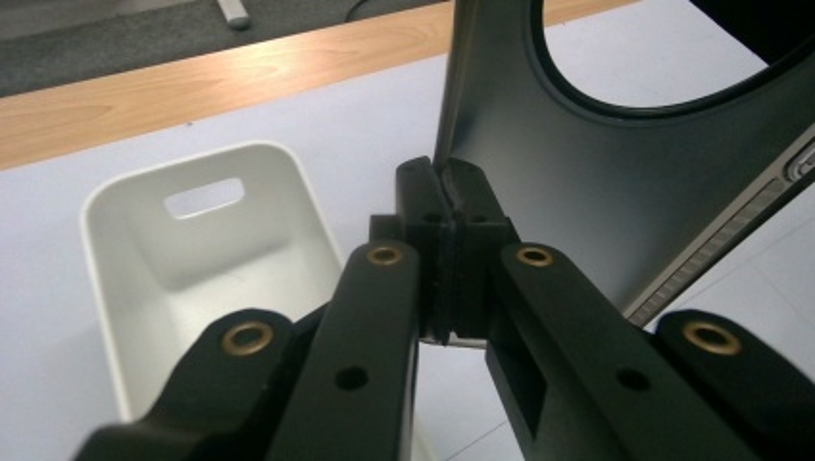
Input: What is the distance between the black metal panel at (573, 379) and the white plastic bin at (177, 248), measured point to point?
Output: 9.5 in or so.
